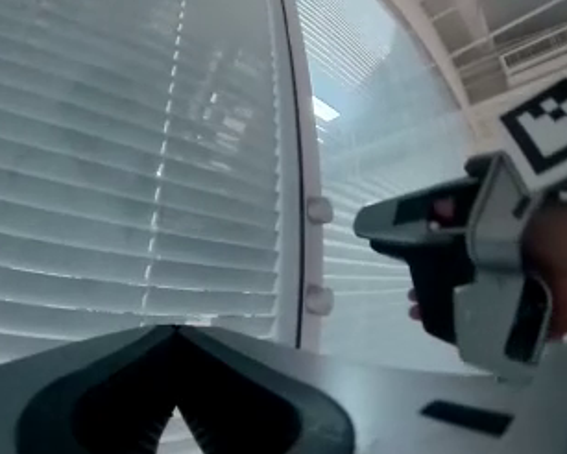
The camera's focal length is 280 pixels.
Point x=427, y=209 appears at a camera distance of 18.9 cm.
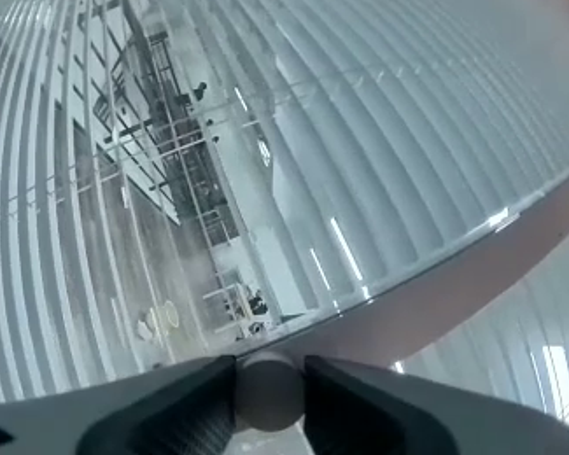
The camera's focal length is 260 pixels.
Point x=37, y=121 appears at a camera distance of 17.5 cm.
